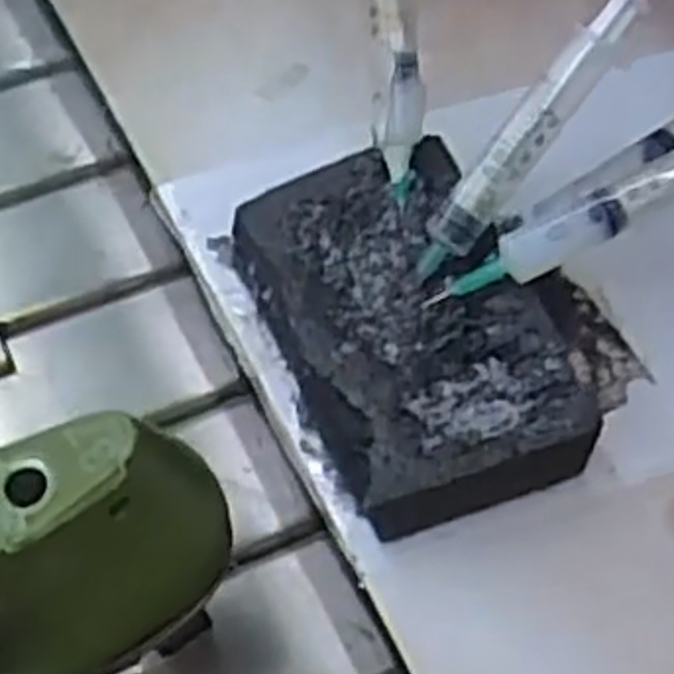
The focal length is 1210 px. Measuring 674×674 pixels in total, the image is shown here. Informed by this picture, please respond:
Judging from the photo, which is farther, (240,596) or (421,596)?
(240,596)

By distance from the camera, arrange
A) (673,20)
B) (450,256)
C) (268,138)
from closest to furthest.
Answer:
(450,256), (268,138), (673,20)

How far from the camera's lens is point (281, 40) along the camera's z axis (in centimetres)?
49.9

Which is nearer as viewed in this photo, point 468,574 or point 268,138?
point 468,574

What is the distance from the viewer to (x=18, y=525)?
0.300 meters

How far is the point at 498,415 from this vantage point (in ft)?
1.251

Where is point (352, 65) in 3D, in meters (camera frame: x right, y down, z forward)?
(0.006, -0.110, 0.496)

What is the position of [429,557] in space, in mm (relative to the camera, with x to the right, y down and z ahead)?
(29, 70, 384)

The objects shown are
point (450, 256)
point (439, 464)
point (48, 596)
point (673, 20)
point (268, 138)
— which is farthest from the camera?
point (673, 20)

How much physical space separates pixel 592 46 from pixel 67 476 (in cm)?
21.3

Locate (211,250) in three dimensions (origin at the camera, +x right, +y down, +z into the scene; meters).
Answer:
(-0.046, -0.031, 0.443)

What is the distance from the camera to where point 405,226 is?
416mm

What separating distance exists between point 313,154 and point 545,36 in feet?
0.422

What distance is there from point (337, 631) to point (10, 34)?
322mm

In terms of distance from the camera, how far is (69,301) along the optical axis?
0.494 meters

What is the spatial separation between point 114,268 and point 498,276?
178mm

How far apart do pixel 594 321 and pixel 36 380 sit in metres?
0.214

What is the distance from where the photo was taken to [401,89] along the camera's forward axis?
41.4 centimetres

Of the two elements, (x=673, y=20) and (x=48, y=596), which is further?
(x=673, y=20)

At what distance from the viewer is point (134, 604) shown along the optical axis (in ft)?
1.110

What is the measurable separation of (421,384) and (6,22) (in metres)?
0.309

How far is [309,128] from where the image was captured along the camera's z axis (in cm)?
47.8

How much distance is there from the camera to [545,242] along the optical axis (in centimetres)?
39.0
